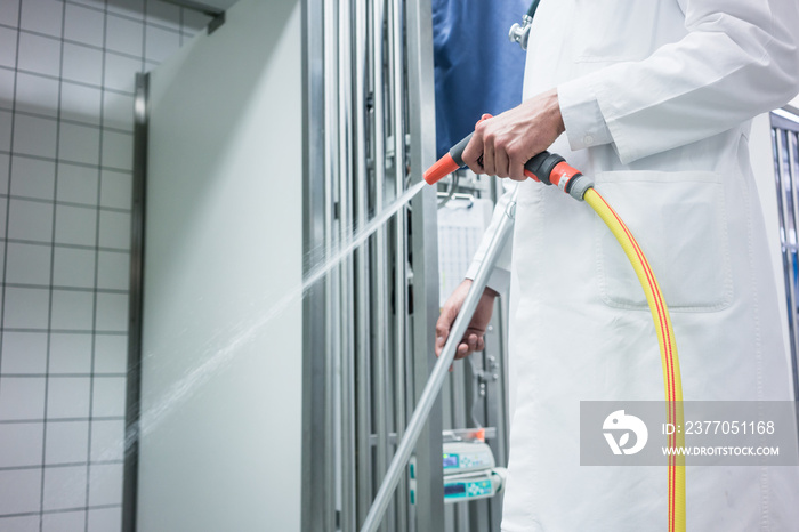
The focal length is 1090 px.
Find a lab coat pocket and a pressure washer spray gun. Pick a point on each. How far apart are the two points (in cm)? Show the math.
Lab coat pocket: pixel (667, 239), depth: about 124.9 cm
Pressure washer spray gun: pixel (532, 169), depth: about 128.2 cm
Difference in the image plane: about 17.1 cm
Depth difference = 128.2 - 124.9 = 3.3 cm
Total distance = sqrt(difference in the image plane^2 + depth difference^2) = sqrt(17.1^2 + 3.3^2) = 17.4 cm
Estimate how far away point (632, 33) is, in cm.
132.1
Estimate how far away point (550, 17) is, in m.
1.392
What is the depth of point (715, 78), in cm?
122.4
